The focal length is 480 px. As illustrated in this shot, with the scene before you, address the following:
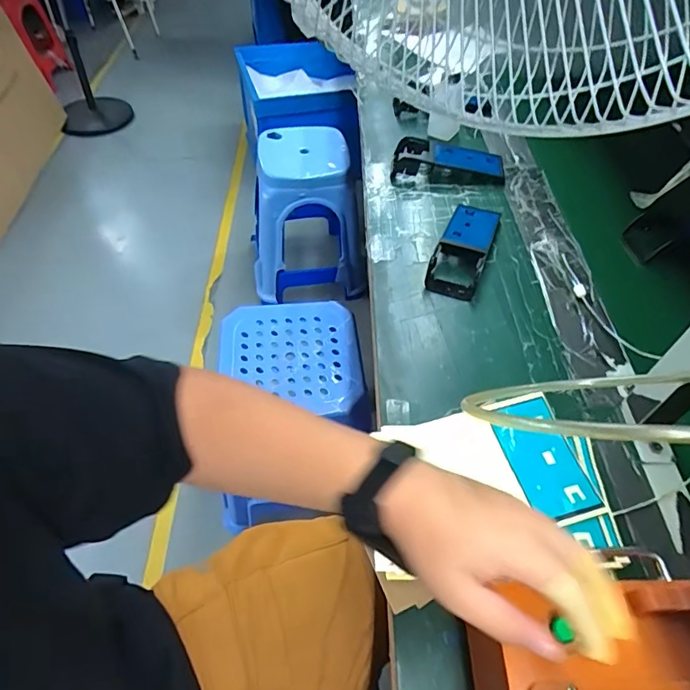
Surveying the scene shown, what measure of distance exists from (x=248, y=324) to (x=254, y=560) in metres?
0.530

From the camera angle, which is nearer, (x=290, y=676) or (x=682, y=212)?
(x=290, y=676)

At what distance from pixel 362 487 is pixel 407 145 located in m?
0.754

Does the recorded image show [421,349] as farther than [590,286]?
No

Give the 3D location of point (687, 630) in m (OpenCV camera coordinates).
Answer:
(0.281, 0.234, 0.394)

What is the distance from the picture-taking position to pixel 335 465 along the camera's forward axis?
347mm

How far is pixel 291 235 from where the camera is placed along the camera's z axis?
1667 mm

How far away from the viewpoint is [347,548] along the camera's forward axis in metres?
0.568

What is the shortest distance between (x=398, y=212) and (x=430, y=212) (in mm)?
57

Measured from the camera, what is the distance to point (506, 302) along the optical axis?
698mm

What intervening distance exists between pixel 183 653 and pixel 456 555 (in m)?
0.321

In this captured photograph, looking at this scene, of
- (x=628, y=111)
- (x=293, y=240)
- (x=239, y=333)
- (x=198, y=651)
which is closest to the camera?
(x=628, y=111)

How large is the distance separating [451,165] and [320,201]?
476mm

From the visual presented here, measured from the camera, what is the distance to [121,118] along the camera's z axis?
2.131 meters

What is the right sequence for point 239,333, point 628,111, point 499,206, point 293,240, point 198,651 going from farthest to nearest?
1. point 293,240
2. point 239,333
3. point 499,206
4. point 198,651
5. point 628,111

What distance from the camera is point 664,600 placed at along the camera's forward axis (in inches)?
13.51

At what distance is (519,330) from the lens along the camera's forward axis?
2.195ft

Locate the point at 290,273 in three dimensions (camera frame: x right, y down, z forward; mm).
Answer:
(-164, -215, 1452)

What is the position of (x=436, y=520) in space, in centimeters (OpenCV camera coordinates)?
(5.6, 10.8, 29.6)

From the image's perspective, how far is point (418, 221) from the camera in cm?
80.7

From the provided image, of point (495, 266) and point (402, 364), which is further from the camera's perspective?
point (495, 266)

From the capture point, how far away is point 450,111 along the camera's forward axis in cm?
94.4

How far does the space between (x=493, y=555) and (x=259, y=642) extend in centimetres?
32.4
